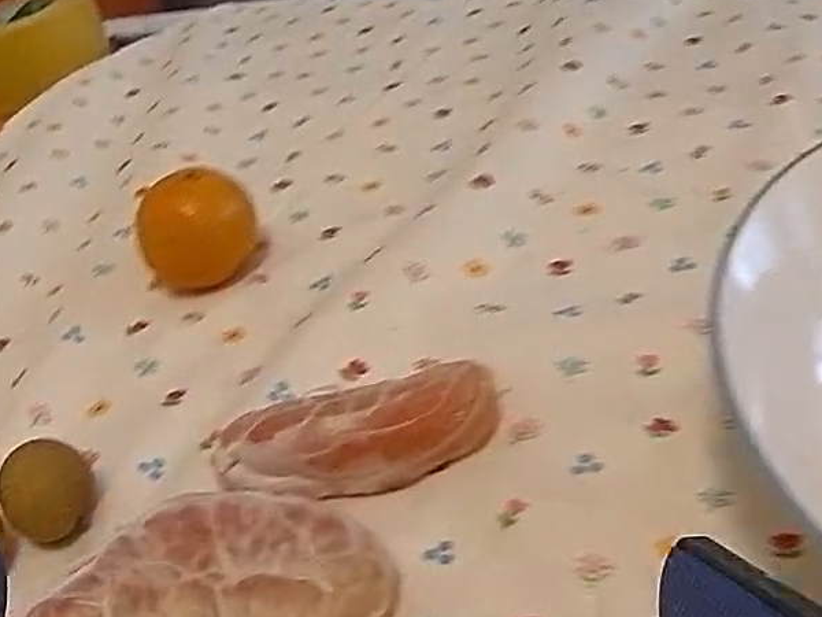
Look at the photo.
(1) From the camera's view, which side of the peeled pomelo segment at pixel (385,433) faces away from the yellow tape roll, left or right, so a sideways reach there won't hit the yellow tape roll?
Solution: right
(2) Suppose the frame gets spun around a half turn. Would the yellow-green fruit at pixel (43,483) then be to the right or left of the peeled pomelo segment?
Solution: right
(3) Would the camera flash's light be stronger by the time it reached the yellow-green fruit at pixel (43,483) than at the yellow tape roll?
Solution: yes
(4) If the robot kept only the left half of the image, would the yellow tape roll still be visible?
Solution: yes
